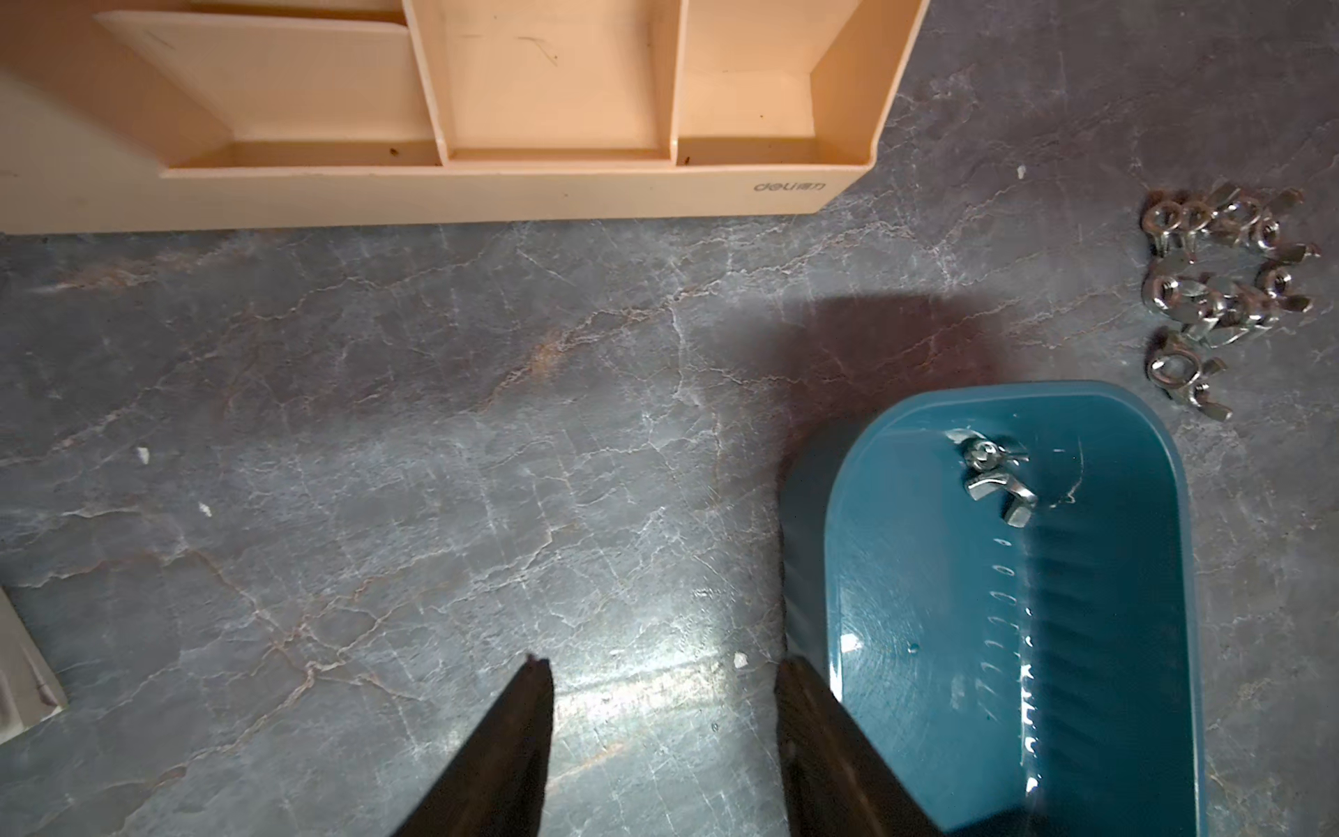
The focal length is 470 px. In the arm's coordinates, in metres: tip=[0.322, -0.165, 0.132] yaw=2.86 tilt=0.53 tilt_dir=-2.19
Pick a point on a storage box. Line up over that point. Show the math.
Storage box: at (286, 111)
Spot straight below the gripper: (613, 541)
Offset right in the image ≈ -0.118 m
Offset up in the image ≈ 0.153 m
Image right, in the arm's axes = (cos(yaw), sin(yaw)) = (cos(2.86), sin(2.86)) = (-0.961, 0.278)
Image up, in the arm's axes = (-sin(yaw), cos(yaw)) = (-0.278, -0.961)
Move = offset right × image right + offset up × image up = -0.118 × (-0.961, 0.278) + 0.153 × (-0.278, -0.961) = (0.071, -0.180) m
Goal = tip + move = (0.322, -0.165) + (0.071, -0.180) = (0.393, -0.345) m
Length of the move = √(0.071² + (-0.180)²) = 0.193 m
Lined up already (within 0.02 m)? 0.193 ≥ 0.02, so no
